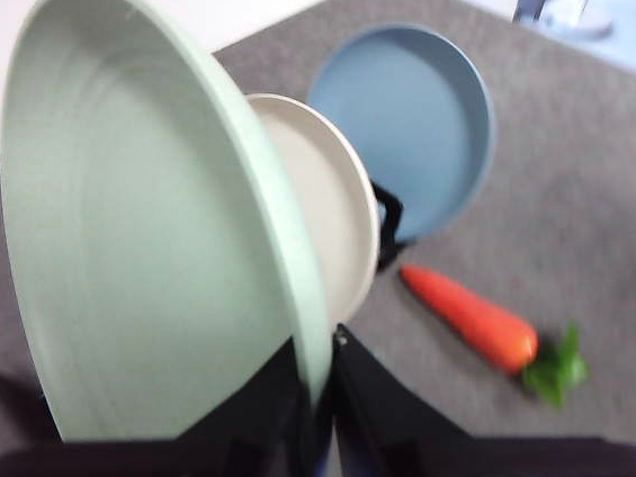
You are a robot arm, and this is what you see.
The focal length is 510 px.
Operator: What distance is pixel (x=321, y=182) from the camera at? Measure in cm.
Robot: Maybe 39.2 centimetres.
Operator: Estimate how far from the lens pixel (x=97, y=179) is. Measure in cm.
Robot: About 19.6 centimetres.
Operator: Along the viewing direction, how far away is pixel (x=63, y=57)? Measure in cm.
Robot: That's 17.3 centimetres.
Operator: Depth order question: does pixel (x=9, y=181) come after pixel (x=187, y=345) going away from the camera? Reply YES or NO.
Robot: YES.
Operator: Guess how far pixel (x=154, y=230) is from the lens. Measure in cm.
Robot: Its depth is about 17.9 centimetres.
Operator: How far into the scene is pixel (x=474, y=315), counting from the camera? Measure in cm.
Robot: Close to 44.5 centimetres.
